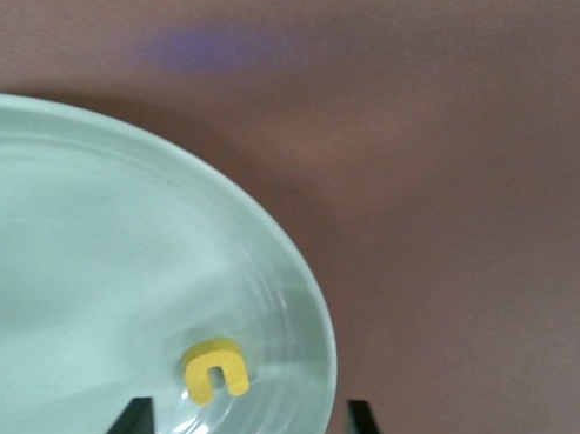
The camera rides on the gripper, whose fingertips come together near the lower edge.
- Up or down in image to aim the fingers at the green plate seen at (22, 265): Up.
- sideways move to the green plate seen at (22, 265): 7.4 centimetres left.
